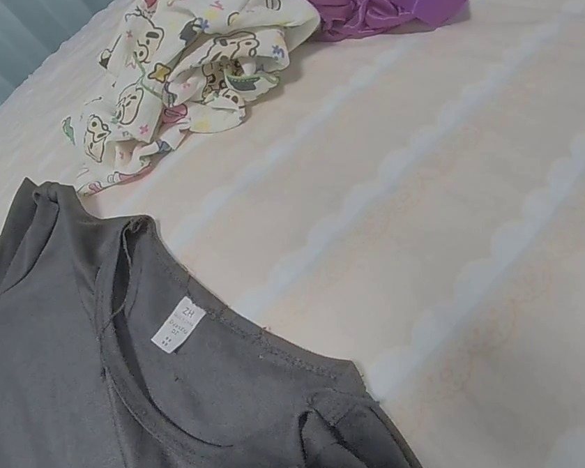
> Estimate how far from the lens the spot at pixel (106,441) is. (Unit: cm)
Approximately 16 cm.
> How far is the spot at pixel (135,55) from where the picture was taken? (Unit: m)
Approximately 0.30 m.
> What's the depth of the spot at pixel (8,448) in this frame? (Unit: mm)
Approximately 171 mm.
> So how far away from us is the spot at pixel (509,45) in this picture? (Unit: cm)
Approximately 25 cm.
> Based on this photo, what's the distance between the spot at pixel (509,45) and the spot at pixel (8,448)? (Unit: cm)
Approximately 47 cm.
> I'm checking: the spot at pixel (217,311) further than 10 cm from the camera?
Yep.
